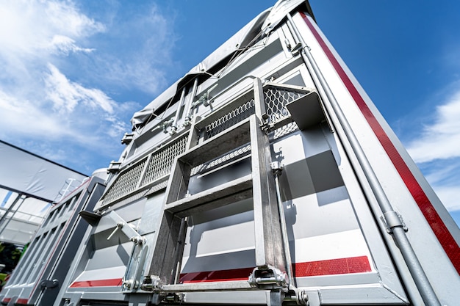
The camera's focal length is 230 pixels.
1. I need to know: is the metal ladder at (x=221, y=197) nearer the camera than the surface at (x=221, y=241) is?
yes
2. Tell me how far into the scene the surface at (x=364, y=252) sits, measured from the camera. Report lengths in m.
0.910
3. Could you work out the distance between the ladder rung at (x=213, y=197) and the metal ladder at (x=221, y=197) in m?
0.044
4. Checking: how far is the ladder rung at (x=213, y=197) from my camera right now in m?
1.128
